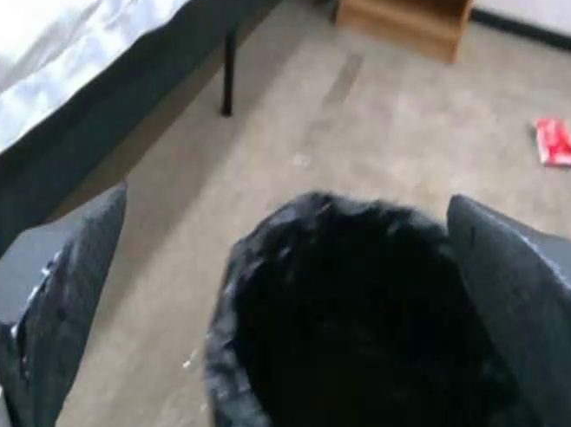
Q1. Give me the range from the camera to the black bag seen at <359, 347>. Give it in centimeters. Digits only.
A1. 47.6

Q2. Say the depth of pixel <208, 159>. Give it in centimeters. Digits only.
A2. 89.1

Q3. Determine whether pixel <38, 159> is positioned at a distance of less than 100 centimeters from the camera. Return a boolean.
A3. true

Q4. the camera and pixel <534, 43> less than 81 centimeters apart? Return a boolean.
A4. false

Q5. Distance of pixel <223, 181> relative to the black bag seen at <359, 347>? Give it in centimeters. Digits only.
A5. 46.4

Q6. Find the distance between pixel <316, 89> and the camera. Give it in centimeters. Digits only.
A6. 116.0

